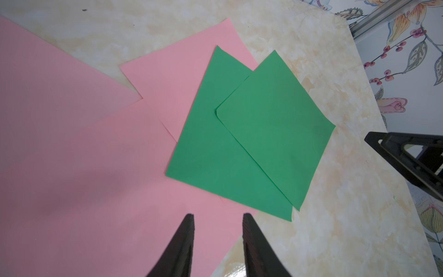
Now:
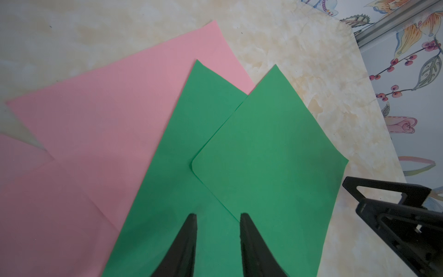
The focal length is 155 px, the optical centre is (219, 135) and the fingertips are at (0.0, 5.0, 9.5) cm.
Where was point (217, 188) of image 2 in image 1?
[233, 129]
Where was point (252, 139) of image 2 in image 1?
[257, 101]
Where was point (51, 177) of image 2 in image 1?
[142, 108]
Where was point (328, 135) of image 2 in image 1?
[319, 105]
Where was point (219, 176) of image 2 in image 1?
[234, 121]
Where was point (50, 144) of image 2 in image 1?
[140, 91]
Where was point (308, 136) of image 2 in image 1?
[300, 105]
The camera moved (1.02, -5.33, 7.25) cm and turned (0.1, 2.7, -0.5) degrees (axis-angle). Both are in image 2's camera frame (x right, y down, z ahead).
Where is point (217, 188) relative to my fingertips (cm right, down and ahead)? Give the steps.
Same point in image 1: (233, 129)
Lens distortion: small
Without the rotation = (233, 129) rotated by (-0.1, -2.7, 0.5) degrees = (226, 129)
Disparity in y = 129 - 188 = -59 px
Pixels from centre = 129 - 135 = -6 px
Depth = (focal length × move down - pixels from centre × move ahead) / disparity = (155 × (-5.33) - (-6) × 7.25) / (-59) = (-826.15 - (-43.5)) / (-59) = -782.65 / (-59) = 13.3 cm
Right of the camera ≈ -0.1 cm
Down from the camera ≈ 4.3 cm
Offset = (right, down, depth) - fingertips = (-0.1, 4.3, 13.3) - (0.0, 5.0, 9.5) = (-0.1, -0.7, 3.8) cm
Between the fingers? no
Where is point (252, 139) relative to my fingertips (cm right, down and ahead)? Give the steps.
Same point in image 1: (257, 101)
Lens distortion: small, but non-square pixels can throw off triangulation
Depth by eye ≈ 17.5 cm
Right of the camera = (x - centre x) × depth / focal length = (252 - 219) × 17.5 / 155 = 3.7 cm
Down from the camera = (y - centre y) × depth / focal length = (139 - 135) × 17.5 / 155 = 0.5 cm
Offset = (right, down, depth) - fingertips = (3.7, 0.5, 17.5) - (0.0, 5.0, 9.5) = (3.7, -4.5, 8.0) cm
Between the fingers? no
